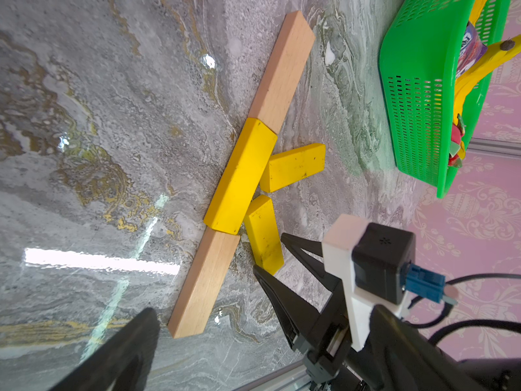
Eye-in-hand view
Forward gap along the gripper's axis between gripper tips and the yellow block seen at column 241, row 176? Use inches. 4.1
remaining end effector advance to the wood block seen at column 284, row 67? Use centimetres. 14.3
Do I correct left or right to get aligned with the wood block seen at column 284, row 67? right
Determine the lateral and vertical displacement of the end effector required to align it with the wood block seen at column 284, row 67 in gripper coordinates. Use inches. right: 0.6 and up: 3.6
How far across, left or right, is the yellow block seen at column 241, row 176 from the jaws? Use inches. left: 0.7
